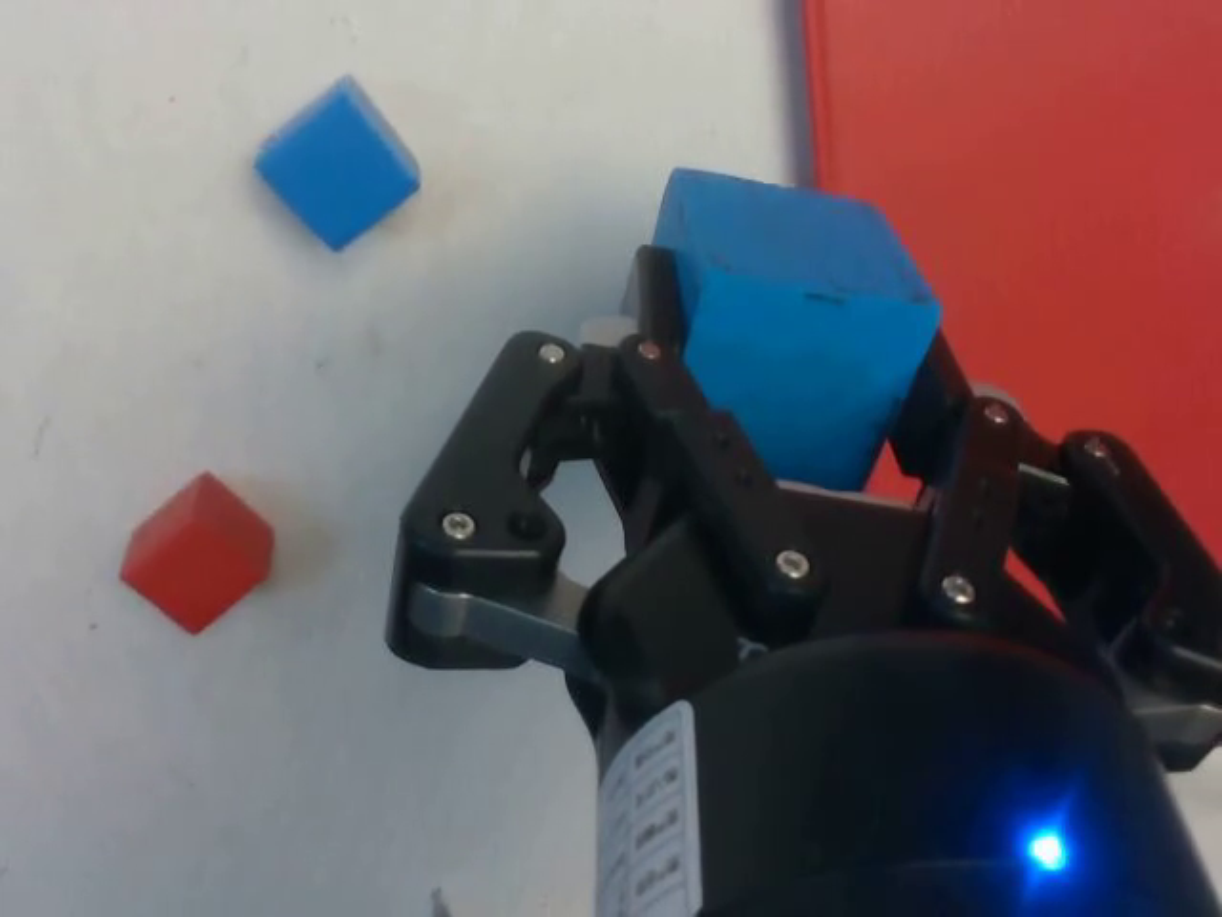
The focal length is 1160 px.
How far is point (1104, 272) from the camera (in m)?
0.369
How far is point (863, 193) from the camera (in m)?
0.345
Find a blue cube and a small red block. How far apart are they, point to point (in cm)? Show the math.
Blue cube: at (337, 163), depth ≈ 29.1 cm
Small red block: at (197, 554), depth ≈ 33.1 cm
Offset in the image plane ≈ 11.2 cm
Depth offset = 33.1 - 29.1 = 4.0 cm
Distance = √(offset in the image plane² + depth offset²) = √(11.2² + 4.0²) = 11.9 cm
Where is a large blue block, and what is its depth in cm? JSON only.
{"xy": [812, 314], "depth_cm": 20.3}
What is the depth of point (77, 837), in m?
0.404
